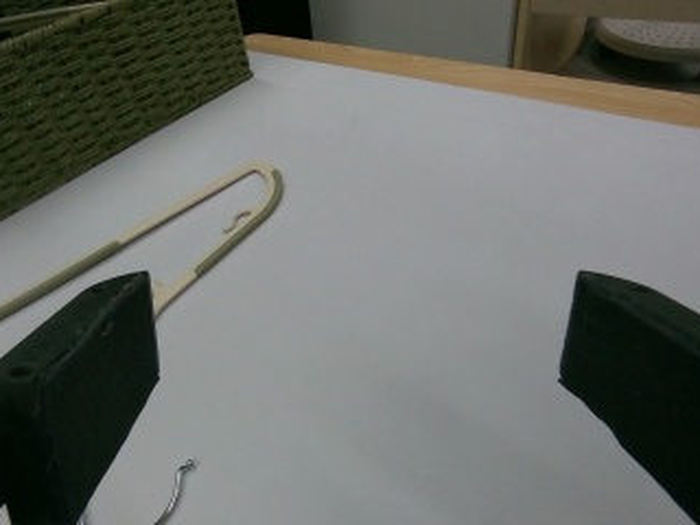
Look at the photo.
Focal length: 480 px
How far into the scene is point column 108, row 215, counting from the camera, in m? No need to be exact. 0.37
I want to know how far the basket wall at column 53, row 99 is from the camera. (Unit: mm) 382
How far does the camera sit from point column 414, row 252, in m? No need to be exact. 0.30
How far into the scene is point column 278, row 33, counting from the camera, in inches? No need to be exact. 57
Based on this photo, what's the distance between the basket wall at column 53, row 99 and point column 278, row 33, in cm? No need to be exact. 119
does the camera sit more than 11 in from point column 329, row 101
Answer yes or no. yes
